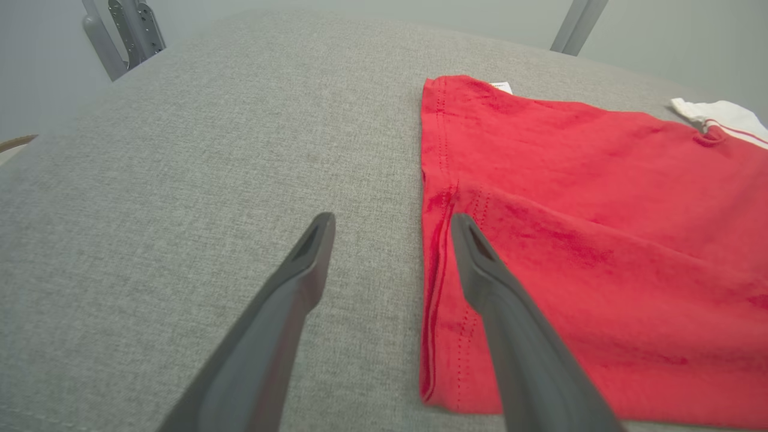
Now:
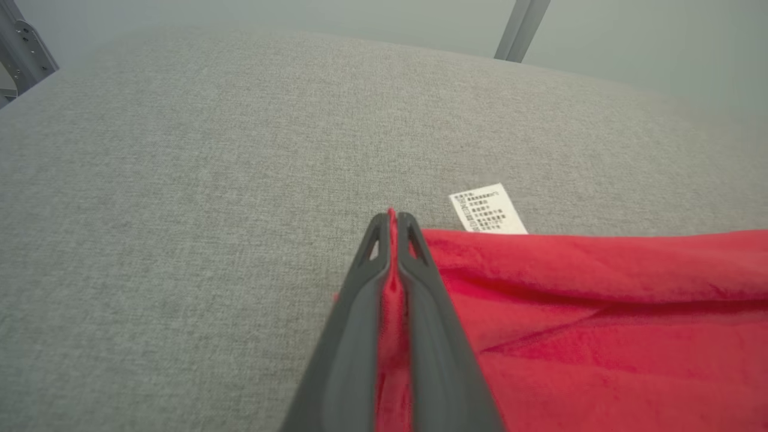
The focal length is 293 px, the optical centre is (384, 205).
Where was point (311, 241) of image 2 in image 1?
[401, 137]
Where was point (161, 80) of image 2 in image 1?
[284, 38]
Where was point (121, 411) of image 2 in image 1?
[284, 204]
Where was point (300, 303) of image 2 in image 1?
[395, 167]
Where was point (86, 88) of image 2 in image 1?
[229, 39]
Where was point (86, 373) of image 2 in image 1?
[261, 183]
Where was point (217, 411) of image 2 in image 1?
[344, 212]
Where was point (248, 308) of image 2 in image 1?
[361, 165]
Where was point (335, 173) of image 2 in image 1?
[416, 102]
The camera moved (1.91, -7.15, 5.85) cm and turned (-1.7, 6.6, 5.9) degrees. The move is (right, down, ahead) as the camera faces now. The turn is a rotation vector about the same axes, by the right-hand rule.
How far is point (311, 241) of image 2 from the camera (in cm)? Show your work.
Same point in image 1: (401, 137)
Lens distortion: small
Without the rotation = (401, 137) rotated by (1.7, -6.6, -5.9) degrees = (360, 128)
Disparity in y = 128 - 241 = -113 px
Pixels from centre = 128 - 205 = -77 px
Depth = (focal length × move down - pixels from centre × move ahead) / disparity = (293 × (-7.15) - (-77) × 5.85) / (-113) = (-2094.95 - (-450.45)) / (-113) = -1644.5 / (-113) = 14.6 cm
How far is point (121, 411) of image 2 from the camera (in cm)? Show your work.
Same point in image 1: (284, 204)
Lens distortion: too large to triangulate
Depth ≈ 9.5 cm
